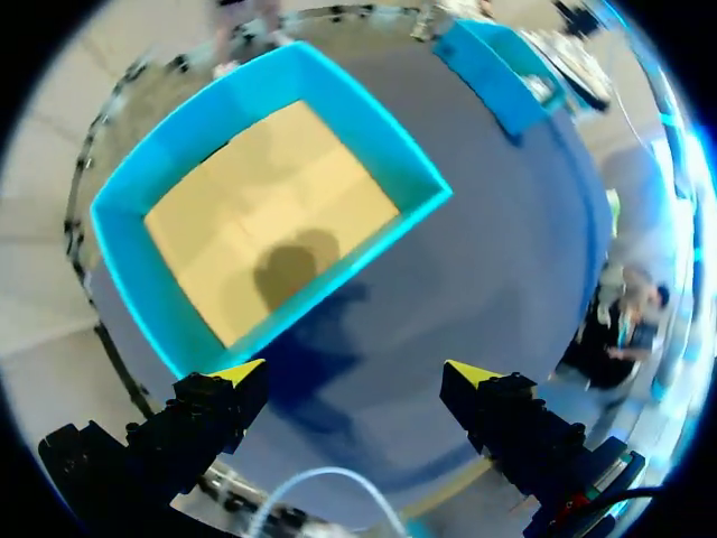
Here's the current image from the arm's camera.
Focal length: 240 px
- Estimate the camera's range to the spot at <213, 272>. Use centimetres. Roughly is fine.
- 32 centimetres
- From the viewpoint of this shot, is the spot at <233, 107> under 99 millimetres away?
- nope
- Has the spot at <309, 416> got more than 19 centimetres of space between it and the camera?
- yep
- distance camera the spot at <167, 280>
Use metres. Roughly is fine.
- 0.28 metres
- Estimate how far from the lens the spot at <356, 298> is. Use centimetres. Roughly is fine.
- 37 centimetres
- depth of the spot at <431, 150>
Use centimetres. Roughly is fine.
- 39 centimetres
